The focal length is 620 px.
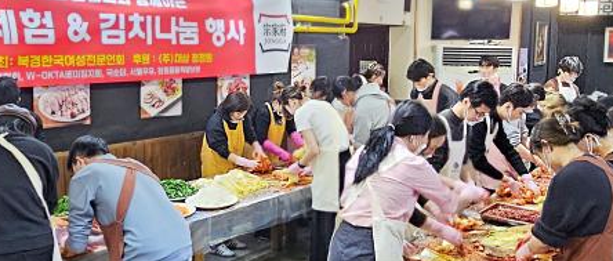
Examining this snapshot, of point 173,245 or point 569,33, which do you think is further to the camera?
point 569,33

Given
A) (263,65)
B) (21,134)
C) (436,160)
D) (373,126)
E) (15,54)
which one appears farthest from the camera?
(263,65)

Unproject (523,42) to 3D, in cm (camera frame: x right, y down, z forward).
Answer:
(417, -169, 1196)

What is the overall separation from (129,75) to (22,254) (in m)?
3.28

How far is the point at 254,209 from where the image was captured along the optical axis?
466cm

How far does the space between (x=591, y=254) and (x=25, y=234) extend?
2.54m

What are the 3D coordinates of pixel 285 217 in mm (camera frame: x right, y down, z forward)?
(-175, 709, 5025)

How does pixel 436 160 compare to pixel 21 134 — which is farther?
pixel 436 160

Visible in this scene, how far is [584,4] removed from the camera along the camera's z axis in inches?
435

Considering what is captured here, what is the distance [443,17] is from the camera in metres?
11.7

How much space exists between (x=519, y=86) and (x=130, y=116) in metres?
3.61

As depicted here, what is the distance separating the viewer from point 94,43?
5389mm

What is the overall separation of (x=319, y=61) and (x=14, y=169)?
5.99m

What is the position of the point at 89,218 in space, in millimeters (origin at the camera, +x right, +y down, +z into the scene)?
(-1065, 433, 2996)

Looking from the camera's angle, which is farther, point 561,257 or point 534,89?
point 534,89

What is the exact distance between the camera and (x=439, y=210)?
3.35m

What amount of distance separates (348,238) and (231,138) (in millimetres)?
2872

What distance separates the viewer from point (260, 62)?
7188 mm

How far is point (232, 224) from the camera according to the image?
4446 millimetres

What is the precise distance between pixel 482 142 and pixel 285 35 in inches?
131

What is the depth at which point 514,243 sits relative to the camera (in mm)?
3768

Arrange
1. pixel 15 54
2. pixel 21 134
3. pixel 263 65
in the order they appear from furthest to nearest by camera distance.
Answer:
pixel 263 65 → pixel 15 54 → pixel 21 134

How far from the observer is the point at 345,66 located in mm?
8951
